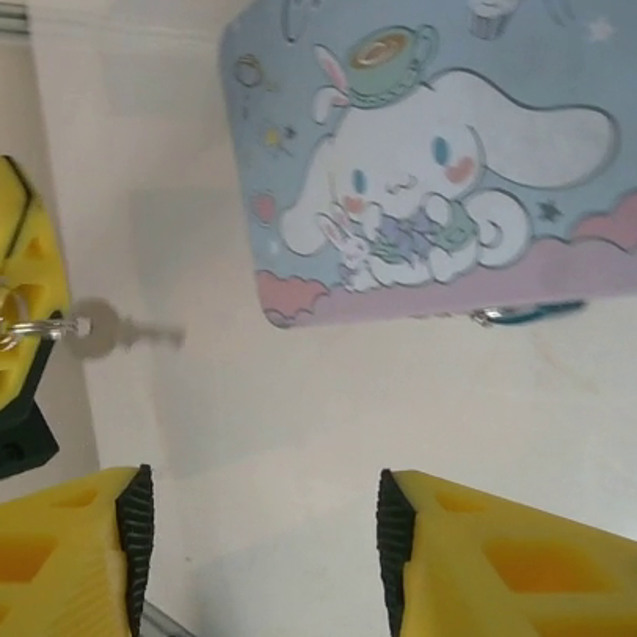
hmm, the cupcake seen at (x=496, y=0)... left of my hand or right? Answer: Right.
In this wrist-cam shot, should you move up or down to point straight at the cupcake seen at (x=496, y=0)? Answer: Up, as the camera sees it.
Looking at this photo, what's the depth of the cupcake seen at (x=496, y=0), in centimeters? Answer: Depth: 15.5 cm.
